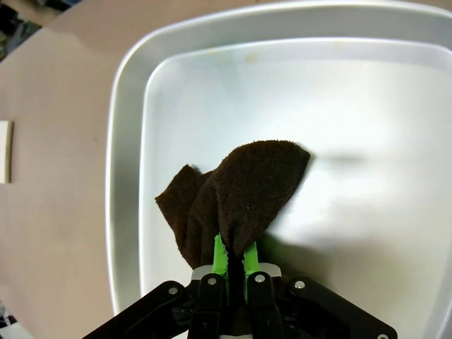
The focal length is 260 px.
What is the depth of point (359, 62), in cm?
14.7
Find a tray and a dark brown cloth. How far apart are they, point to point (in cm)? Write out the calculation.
Tray: at (347, 80), depth ≈ 15.1 cm
Dark brown cloth: at (234, 200), depth ≈ 13.7 cm
Gap in the image plane ≈ 10.8 cm
Depth gap = 15.1 − 13.7 = 1.4 cm
Total distance = √(gap in the image plane² + depth gap²) = √(10.8² + 1.4²) = 10.9 cm
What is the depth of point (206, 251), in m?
0.143
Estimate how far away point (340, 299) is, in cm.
8.0
